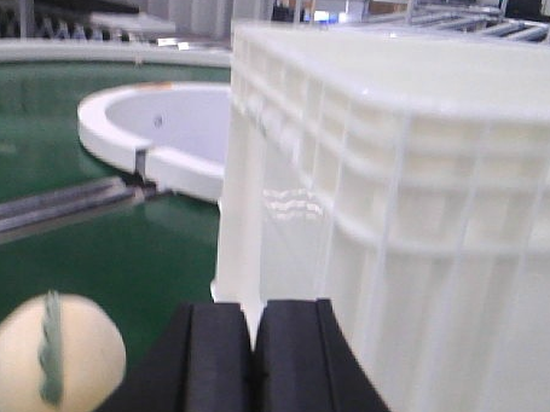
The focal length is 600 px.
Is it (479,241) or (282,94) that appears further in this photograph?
(282,94)

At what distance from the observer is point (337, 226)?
24.7 centimetres

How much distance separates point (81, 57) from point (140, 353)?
1.32 metres

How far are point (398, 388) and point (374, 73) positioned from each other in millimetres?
289

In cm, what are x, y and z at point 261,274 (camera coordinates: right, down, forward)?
(-1.0, 4.9, 42.6)

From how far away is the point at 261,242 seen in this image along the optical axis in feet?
1.38

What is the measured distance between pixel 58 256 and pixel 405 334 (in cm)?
39.2

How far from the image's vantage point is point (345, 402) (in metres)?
0.08

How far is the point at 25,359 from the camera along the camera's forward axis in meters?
0.31

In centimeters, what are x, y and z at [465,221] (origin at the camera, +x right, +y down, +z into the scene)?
(7.0, 0.6, 22.5)

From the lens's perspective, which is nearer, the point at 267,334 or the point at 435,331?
the point at 267,334

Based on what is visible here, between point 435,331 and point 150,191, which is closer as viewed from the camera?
point 435,331

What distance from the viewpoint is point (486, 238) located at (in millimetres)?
229

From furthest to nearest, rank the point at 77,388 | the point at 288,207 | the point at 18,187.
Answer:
the point at 18,187 → the point at 288,207 → the point at 77,388

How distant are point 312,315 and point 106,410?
39 mm

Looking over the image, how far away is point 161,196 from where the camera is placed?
0.72 metres

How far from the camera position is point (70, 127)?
95.0 cm

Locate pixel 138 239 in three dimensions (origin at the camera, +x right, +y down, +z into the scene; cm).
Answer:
(-13.7, 3.4, 59.4)

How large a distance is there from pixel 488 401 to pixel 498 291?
5.0 cm

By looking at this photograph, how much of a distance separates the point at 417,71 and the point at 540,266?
0.909 ft

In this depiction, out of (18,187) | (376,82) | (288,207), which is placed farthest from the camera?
(18,187)

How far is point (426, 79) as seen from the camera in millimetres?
486

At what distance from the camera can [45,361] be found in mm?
309
